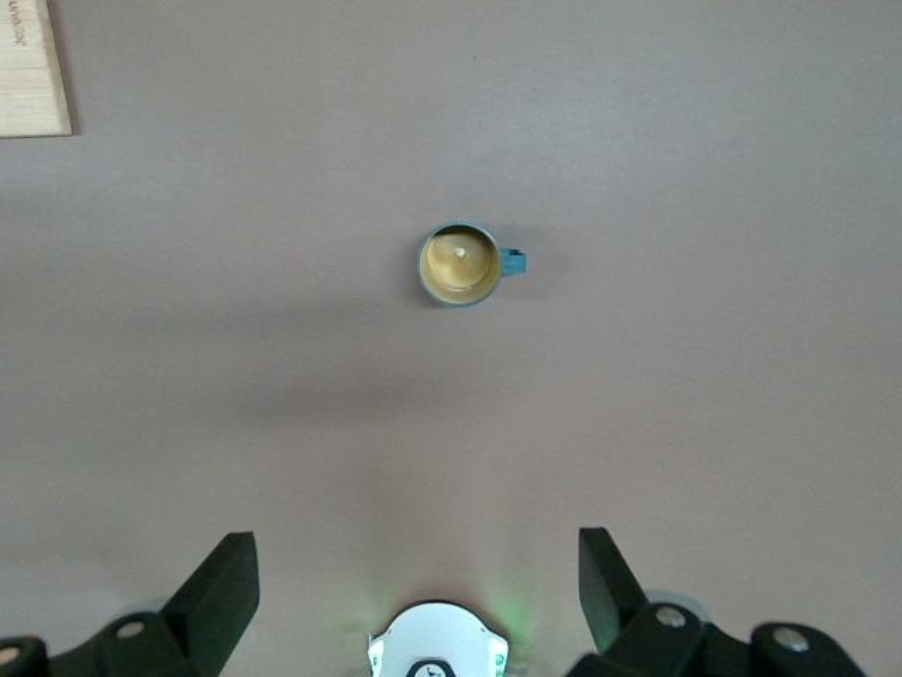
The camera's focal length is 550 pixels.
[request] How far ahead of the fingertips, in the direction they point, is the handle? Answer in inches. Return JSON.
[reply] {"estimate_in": 17.0}
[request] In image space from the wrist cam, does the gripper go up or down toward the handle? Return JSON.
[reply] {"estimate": "up"}
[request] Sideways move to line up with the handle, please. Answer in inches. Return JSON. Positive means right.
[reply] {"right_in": 3.0}
